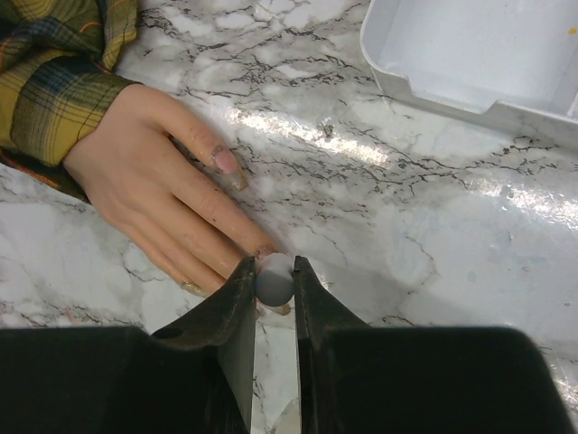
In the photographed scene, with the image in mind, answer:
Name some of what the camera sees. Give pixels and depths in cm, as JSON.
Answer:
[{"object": "marble table", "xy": [297, 136], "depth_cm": 19.1}]

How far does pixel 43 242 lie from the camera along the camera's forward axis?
0.876 ft

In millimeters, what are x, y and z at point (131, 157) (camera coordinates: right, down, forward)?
(-86, -33, 190)

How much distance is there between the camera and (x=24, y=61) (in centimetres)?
20.1

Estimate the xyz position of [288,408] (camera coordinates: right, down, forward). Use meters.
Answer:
(-0.002, 0.107, 0.199)

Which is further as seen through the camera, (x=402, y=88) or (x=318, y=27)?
(x=318, y=27)

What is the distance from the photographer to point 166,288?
22.7 cm

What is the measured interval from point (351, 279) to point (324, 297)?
89mm

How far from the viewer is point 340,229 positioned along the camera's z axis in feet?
0.607

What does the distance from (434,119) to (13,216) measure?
31.2 centimetres

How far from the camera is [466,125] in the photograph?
0.531 ft

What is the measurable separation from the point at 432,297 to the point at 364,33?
4.79 inches

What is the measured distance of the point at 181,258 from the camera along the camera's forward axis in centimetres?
20.0

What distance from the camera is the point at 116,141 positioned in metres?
0.192

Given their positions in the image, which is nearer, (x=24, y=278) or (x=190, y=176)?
(x=190, y=176)

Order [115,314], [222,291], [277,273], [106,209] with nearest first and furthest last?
1. [222,291]
2. [277,273]
3. [106,209]
4. [115,314]

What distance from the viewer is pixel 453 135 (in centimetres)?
16.4

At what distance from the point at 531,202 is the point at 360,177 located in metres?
0.076
